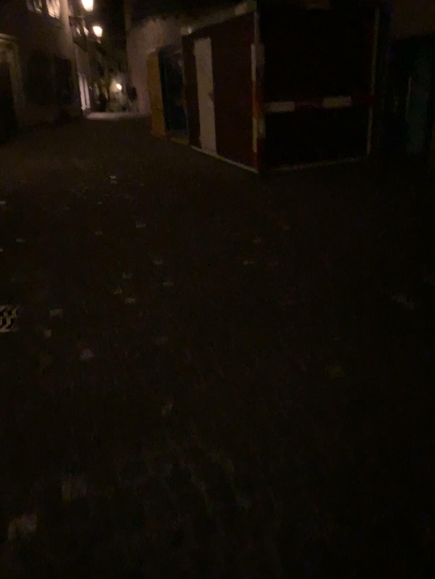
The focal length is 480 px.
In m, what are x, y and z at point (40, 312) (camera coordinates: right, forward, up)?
(-1.20, 3.31, -0.20)

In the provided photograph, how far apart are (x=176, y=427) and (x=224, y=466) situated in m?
0.31

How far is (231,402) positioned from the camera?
2230mm

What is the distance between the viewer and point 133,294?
348 cm

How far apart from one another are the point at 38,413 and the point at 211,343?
3.21 ft

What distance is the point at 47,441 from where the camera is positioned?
6.74 ft

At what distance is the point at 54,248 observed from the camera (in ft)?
15.2

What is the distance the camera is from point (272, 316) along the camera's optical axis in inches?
118

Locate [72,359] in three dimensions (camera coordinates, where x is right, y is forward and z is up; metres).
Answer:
(-0.80, 2.69, -0.43)

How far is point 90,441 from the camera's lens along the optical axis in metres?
2.04

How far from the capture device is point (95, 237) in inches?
192

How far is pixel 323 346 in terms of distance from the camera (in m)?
2.64

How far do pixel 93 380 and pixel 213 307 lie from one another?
3.23ft

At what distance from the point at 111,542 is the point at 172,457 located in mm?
415

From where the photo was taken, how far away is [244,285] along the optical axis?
349 cm

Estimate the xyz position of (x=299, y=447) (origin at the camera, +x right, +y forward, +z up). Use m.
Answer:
(0.33, 1.93, -0.66)

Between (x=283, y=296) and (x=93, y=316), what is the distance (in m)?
1.28
